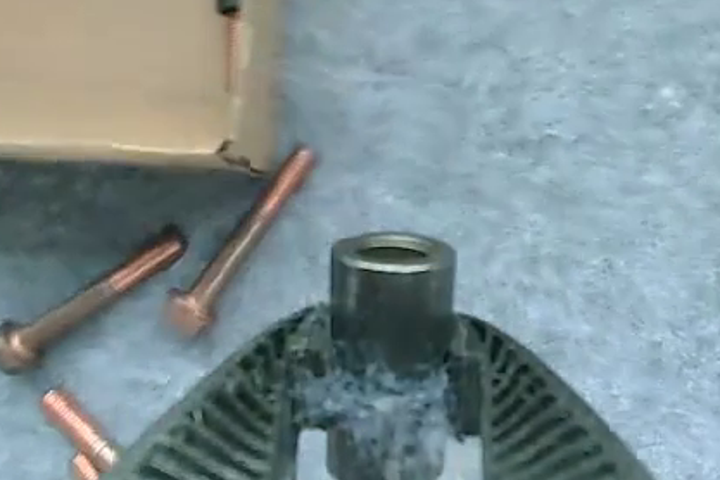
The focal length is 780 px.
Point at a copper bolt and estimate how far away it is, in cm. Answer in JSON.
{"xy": [192, 308], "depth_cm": 26.4}
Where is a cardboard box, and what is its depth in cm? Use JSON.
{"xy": [42, 19], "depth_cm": 28.8}
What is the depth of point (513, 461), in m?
0.093
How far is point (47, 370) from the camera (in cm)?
28.0
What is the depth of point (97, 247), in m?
0.282
